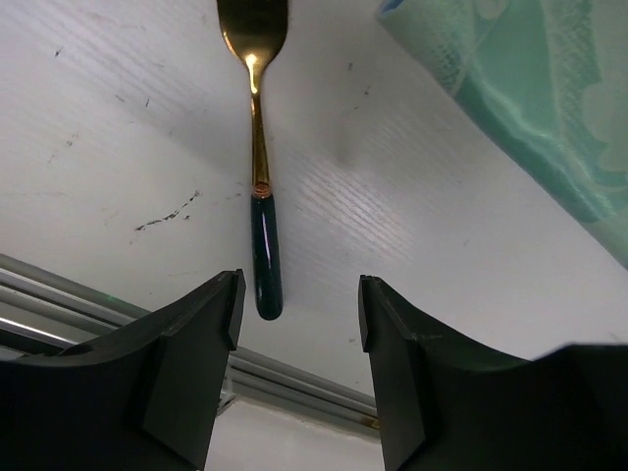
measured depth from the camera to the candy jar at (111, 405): Not in frame
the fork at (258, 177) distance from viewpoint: 164 millimetres
